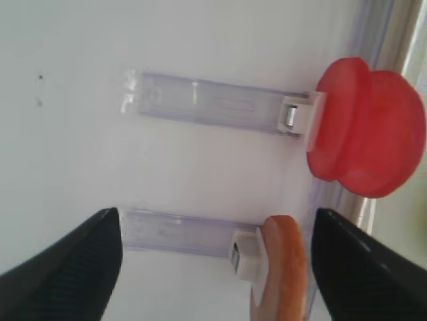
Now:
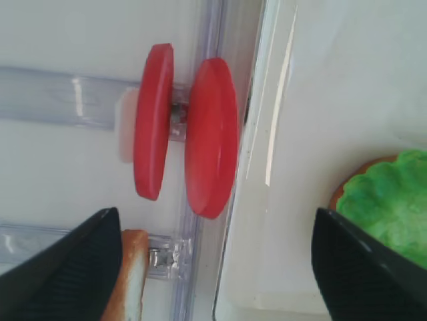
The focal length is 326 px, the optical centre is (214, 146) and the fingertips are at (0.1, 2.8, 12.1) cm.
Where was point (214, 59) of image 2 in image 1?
[390, 71]
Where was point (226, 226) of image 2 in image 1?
[361, 216]
